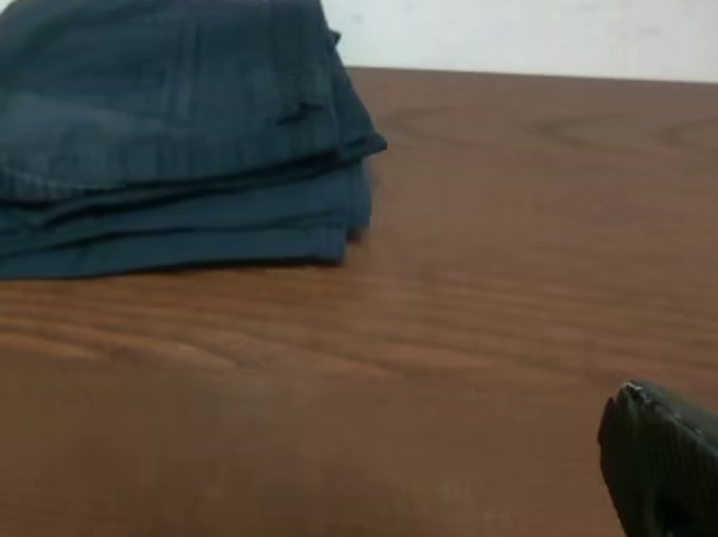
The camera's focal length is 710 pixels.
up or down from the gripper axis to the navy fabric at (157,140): down
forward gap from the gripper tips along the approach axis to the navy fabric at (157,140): 11.1 in
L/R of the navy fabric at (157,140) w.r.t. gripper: left
